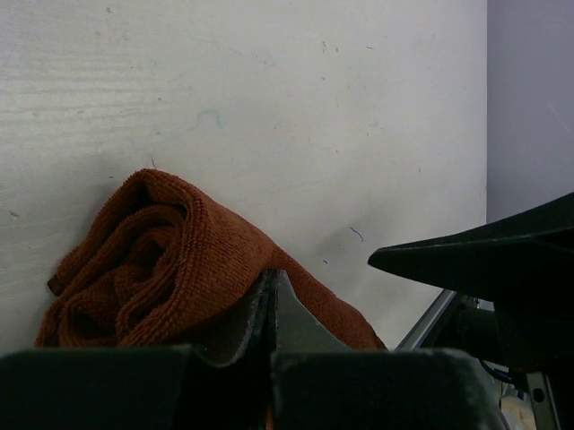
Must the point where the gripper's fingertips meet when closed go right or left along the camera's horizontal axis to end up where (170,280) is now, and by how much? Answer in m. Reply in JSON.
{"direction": "left", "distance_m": 0.026}

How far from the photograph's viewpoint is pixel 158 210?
0.112 metres

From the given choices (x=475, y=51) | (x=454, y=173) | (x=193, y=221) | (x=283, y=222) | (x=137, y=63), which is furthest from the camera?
(x=475, y=51)

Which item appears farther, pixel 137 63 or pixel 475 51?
pixel 475 51

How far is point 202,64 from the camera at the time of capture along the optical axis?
0.155m

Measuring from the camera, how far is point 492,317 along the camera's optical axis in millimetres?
431

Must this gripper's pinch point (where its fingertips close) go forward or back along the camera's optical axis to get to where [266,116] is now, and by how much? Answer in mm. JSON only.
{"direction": "forward", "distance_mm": 39}

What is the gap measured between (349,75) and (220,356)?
224mm

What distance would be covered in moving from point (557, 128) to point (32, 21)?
2.284ft

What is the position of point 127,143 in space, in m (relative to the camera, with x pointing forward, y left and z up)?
(0.133, 0.063, 0.028)

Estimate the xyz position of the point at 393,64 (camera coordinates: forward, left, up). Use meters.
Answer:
(0.293, -0.085, 0.129)

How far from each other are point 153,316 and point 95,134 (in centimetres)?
7.3

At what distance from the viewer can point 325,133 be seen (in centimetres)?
22.7

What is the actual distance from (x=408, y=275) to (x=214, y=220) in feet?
0.388

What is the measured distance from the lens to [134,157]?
13.5 cm

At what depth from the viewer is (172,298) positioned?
93 millimetres

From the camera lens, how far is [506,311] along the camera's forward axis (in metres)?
0.186

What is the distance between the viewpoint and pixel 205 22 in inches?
6.08

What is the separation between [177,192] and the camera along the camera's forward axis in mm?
111

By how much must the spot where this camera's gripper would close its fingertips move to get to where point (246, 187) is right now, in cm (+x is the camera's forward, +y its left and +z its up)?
(3.1, 1.6, 4.0)

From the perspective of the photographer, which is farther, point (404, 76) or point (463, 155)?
point (463, 155)

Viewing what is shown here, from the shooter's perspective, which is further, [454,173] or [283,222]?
[454,173]

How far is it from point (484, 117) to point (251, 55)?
1.589ft

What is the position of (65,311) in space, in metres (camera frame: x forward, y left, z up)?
(0.107, 0.070, -0.029)

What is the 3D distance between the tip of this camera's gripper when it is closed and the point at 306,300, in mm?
18

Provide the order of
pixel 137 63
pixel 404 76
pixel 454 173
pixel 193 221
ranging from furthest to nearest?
pixel 454 173
pixel 404 76
pixel 137 63
pixel 193 221

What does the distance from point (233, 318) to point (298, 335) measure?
0.069 feet
